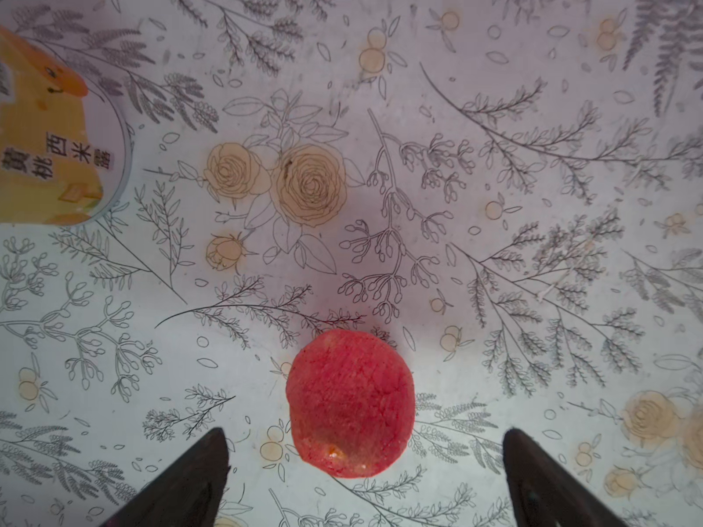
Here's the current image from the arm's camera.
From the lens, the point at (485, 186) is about 148 millimetres away.
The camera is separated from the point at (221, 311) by 160 millimetres.
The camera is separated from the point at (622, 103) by 142 millimetres.
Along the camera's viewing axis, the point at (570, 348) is 150 millimetres out.
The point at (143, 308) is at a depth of 162 millimetres.
